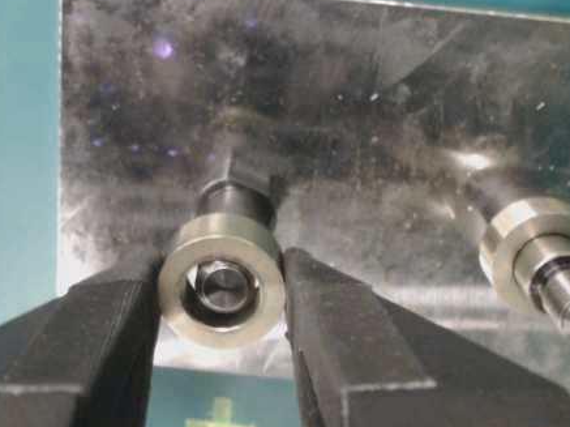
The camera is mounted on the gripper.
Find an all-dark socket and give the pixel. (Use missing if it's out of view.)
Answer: missing
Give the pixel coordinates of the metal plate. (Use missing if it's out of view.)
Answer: (367, 107)
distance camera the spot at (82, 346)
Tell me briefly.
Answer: Looking through the camera, the spot at (82, 346) is about 0.102 metres away.
